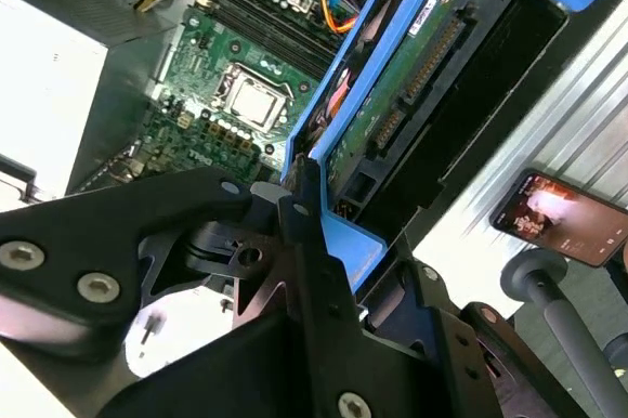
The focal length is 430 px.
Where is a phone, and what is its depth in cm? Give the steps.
Pixel: (546, 212)
Edge pixels: (553, 249), (578, 188)
Size in the image = sqrt((578 - 553)^2 + (249 - 188)^2) = 66 px
Actual size: about 7.9 cm
Distance from the camera = focal length * actual size / size in the image = 430 * 7.9 / 66 = 51.5 cm
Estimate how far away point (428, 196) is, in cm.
14.1
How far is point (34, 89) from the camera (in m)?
0.294
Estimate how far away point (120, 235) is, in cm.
8.0
